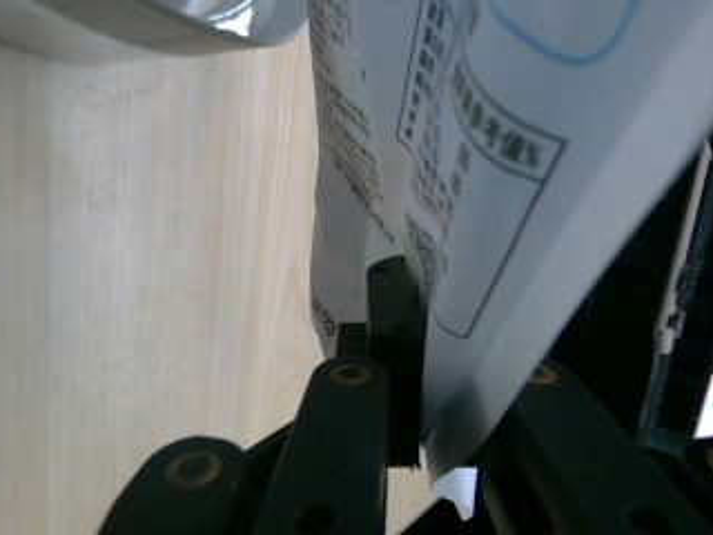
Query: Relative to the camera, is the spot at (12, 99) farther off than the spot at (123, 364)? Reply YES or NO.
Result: NO
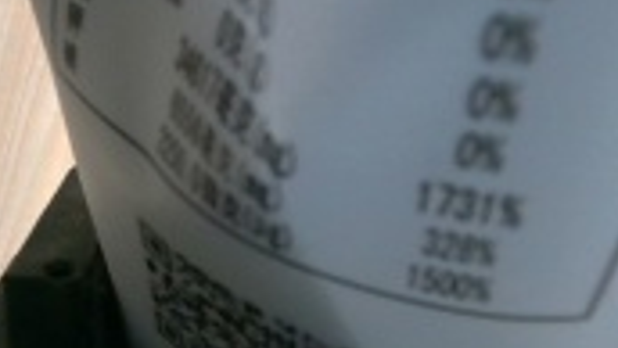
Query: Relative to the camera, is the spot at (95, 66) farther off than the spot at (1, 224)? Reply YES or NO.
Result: NO
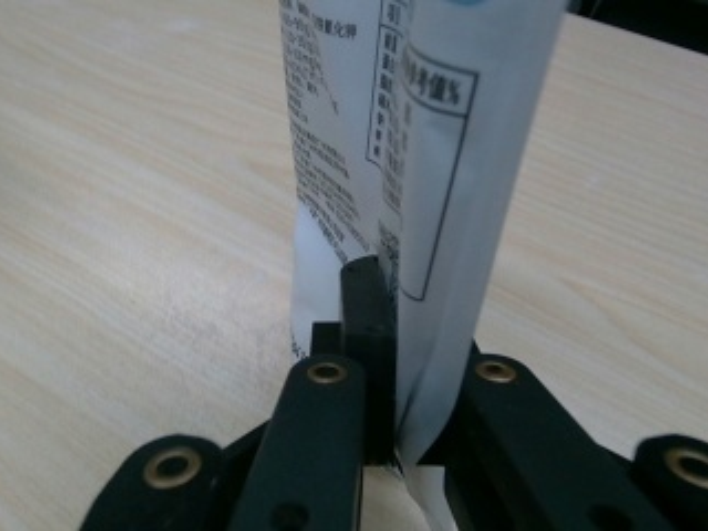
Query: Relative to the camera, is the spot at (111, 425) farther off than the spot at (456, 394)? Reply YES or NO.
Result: YES
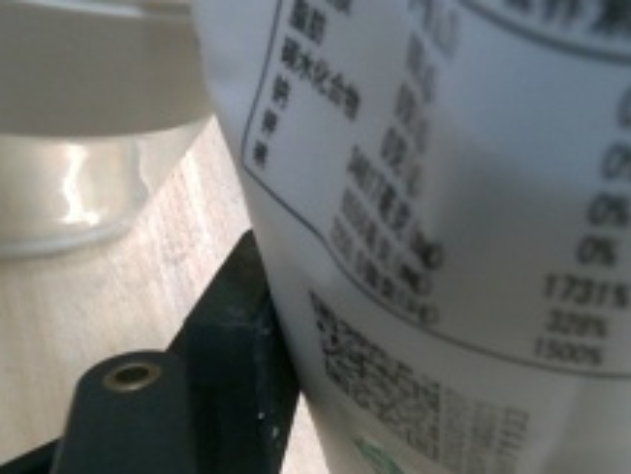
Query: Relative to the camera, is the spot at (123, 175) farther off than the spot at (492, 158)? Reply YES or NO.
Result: YES
